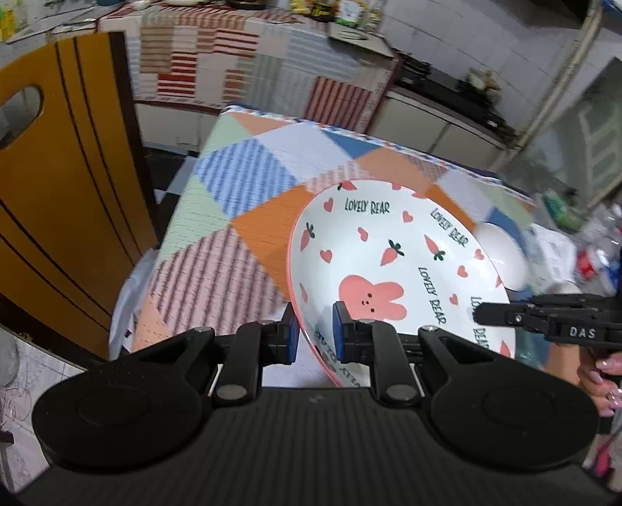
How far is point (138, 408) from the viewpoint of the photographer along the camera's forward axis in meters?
0.05

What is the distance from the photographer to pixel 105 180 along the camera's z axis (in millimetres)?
375

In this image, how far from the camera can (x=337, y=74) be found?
3.499 feet

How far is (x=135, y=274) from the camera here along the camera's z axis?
52.7cm

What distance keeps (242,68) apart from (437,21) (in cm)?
107.1

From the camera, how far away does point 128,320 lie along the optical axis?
0.47m

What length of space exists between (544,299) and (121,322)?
0.66 metres

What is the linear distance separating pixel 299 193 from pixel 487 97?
1446 mm

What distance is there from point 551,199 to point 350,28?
1.12 metres

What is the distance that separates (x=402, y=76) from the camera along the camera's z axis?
1121 millimetres

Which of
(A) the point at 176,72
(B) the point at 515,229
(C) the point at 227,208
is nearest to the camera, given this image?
(C) the point at 227,208

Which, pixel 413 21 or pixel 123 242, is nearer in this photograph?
pixel 123 242

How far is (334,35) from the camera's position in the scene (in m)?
0.92

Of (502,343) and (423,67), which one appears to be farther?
(423,67)

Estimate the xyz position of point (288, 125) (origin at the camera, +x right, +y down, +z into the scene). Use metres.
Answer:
(-0.047, -0.207, 0.492)

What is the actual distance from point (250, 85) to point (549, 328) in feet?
4.20

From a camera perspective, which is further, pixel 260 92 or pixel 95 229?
pixel 260 92

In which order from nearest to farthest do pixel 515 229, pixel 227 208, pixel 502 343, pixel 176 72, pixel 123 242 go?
pixel 502 343
pixel 227 208
pixel 123 242
pixel 515 229
pixel 176 72

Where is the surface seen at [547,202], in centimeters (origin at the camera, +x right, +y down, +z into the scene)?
(55.0, -9.0, 51.7)

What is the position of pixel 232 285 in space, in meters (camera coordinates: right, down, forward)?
(-0.086, 0.047, 0.296)

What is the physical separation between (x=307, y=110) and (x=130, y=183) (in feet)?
3.14

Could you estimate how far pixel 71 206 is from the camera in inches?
12.18

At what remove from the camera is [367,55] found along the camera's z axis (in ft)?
3.23
